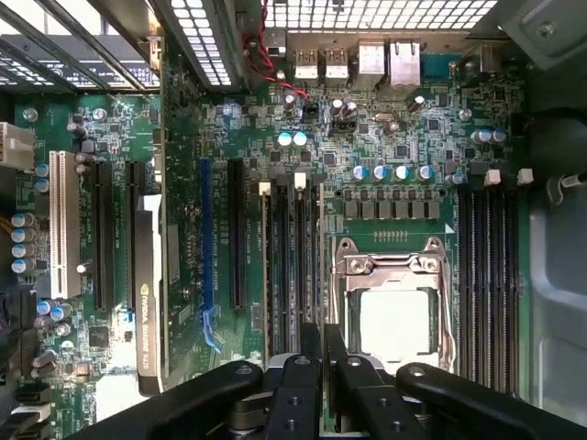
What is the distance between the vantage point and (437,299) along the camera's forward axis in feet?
0.73

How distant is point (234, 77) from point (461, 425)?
7.43 inches

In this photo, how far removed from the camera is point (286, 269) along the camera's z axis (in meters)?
0.22

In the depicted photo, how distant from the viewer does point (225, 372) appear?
0.10 metres

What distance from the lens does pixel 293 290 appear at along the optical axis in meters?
0.22

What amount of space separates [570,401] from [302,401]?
0.668ft

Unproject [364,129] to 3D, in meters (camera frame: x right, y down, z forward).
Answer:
(0.045, -0.059, 0.226)

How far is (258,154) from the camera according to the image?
224 millimetres

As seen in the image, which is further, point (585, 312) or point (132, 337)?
point (132, 337)

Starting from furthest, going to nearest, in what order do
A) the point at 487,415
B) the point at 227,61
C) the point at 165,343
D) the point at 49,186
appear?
the point at 49,186, the point at 227,61, the point at 165,343, the point at 487,415

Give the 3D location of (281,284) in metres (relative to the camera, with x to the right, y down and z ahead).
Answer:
(-0.007, 0.037, 0.222)

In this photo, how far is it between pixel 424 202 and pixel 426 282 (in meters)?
0.05

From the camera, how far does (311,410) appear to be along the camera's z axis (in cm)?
8.0

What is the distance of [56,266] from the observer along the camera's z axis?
0.674 feet

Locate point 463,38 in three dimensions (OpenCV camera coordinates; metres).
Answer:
(0.094, -0.103, 0.197)

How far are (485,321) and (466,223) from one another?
64mm

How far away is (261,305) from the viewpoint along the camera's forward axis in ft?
0.74

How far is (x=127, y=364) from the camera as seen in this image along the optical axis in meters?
0.22

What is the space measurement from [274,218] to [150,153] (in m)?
0.09

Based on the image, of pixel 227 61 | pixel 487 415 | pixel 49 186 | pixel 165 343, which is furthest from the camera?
pixel 49 186

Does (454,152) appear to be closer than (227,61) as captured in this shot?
No

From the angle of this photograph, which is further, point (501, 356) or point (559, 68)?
point (501, 356)

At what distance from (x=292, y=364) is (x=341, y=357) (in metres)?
0.02
